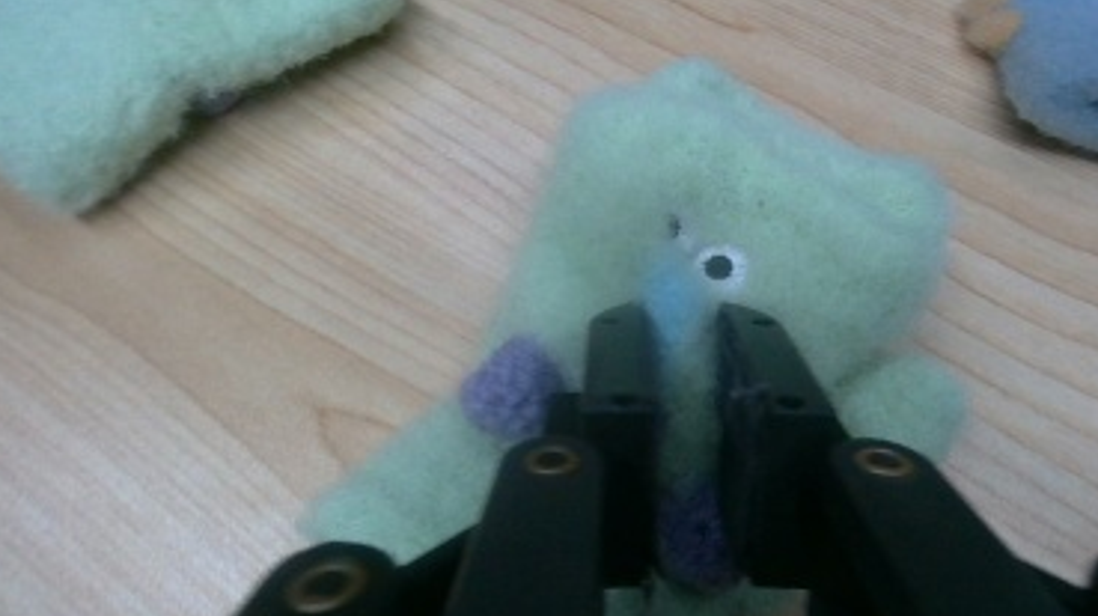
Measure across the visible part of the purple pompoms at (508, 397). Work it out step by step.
Real size ≈ 1.3 cm
Endpoints: (479, 427), (549, 358)
Apparent size = √((549 - 479)² + (427 - 358)²) = 98 px
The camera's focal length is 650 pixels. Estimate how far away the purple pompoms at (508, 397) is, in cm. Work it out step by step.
Distance from the camera = focal length · real size / apparent size = 650 · 1.3 / 98 = 8.6 cm
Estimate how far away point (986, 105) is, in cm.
14.7
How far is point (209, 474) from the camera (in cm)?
11.2
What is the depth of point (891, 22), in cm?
15.9
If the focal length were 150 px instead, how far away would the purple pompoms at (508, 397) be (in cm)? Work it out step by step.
Distance from the camera = focal length · real size / apparent size = 150 · 1.3 / 98 = 2.0 cm
